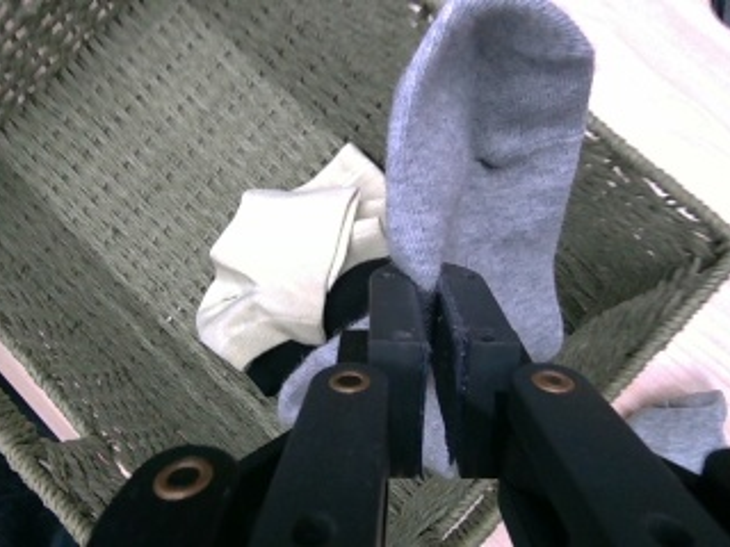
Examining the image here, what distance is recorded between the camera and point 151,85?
340mm

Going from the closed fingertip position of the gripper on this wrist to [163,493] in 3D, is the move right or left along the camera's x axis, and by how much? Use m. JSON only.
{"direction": "left", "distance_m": 0.034}

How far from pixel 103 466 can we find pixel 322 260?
0.144 m

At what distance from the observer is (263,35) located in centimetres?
33.7

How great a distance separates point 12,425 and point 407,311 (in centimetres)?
20.1

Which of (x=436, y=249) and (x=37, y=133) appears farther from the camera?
(x=37, y=133)

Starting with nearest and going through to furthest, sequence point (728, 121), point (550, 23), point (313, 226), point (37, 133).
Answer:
point (550, 23) < point (313, 226) < point (728, 121) < point (37, 133)

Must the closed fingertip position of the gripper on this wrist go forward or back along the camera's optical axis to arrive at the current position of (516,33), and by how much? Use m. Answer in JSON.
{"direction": "back", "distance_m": 0.021}

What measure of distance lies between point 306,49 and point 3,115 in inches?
8.33

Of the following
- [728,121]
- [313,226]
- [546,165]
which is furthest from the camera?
[728,121]

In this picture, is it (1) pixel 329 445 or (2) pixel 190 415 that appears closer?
(1) pixel 329 445

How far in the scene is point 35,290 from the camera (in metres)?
0.322

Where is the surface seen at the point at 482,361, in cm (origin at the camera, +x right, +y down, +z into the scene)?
(1.9, 1.4, 7.8)

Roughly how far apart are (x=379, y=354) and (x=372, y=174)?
0.235m

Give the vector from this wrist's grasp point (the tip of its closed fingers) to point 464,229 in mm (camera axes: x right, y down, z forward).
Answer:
(16, -21, 26)

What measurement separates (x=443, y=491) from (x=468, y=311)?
19.7cm

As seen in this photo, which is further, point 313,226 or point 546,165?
point 313,226

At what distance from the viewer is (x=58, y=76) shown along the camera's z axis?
1.138 feet

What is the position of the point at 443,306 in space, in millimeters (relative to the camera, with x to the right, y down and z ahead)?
(15, 6, 96)

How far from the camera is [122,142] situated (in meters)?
0.337

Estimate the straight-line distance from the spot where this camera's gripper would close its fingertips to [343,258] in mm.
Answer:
161

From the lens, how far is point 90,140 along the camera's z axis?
339 millimetres

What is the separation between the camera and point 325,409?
0.221ft

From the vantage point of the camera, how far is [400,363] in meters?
0.080

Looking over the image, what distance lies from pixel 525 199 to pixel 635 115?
0.232 m

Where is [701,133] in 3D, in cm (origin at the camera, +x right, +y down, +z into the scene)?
(21.1, -8.8, 30.3)

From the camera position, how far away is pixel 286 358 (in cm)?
28.2
